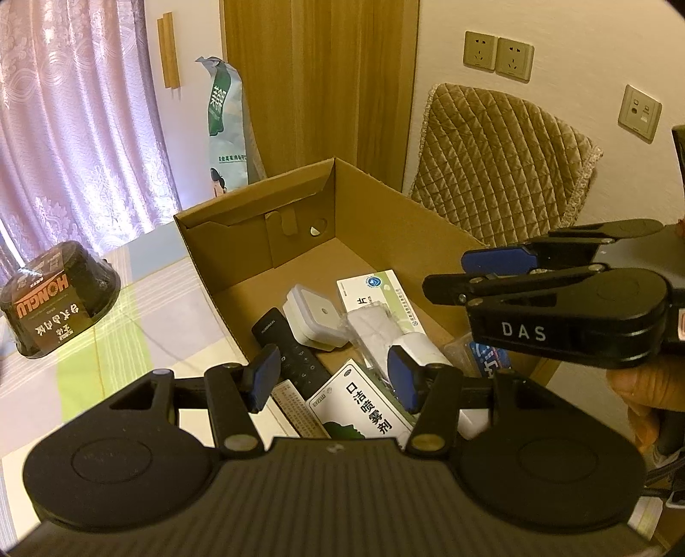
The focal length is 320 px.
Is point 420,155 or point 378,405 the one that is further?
point 420,155

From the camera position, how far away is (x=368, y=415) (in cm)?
21.0

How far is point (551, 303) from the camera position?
97 millimetres

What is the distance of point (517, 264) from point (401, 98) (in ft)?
2.289

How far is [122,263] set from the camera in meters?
0.429

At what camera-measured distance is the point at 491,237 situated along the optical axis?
657mm

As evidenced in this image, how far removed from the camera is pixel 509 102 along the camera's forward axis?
0.512 meters

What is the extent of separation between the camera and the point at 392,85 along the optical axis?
2.204 feet

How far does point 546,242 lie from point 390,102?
26.67 inches

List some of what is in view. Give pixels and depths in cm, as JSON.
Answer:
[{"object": "table", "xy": [129, 326], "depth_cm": 34.4}, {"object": "cardboard box", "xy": [257, 241], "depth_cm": 37.6}]

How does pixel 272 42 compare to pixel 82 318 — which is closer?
pixel 82 318

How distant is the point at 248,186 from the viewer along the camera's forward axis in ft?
1.082

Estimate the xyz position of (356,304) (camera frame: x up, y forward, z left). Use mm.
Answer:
(-33, 342, -23)

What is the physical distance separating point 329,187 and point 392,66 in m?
0.468

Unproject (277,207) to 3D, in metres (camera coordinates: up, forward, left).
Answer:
(0.077, 0.364, 0.068)

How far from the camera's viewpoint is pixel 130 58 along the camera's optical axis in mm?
775

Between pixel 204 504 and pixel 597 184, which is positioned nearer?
pixel 204 504

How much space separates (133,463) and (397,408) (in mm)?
187
